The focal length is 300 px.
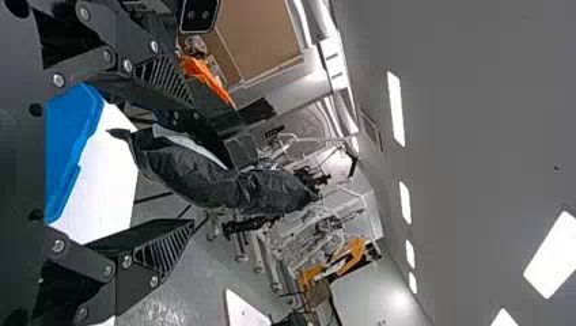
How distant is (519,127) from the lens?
2.291 metres

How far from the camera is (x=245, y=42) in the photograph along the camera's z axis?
13.415ft

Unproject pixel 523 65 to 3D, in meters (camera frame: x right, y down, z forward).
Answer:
(1.603, -0.665, 2.030)

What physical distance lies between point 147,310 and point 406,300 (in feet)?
25.144

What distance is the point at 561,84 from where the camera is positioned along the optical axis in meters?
1.845

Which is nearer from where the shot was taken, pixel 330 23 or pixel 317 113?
pixel 330 23

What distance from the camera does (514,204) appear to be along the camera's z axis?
2.769 m

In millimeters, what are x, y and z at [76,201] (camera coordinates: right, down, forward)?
(-370, 69, 502)

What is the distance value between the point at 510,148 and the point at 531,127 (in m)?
0.346

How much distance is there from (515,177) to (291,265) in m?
3.819

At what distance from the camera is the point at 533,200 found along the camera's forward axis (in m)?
2.513

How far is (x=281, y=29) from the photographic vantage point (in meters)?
4.146

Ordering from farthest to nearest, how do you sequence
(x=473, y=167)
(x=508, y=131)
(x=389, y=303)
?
(x=389, y=303), (x=473, y=167), (x=508, y=131)

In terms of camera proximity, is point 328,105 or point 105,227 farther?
point 328,105

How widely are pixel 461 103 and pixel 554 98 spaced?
3.117ft

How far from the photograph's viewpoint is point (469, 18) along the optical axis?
2.290m

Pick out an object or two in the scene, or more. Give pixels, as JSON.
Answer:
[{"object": "packet", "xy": [234, 186]}]

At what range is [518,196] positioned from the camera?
8.746 feet
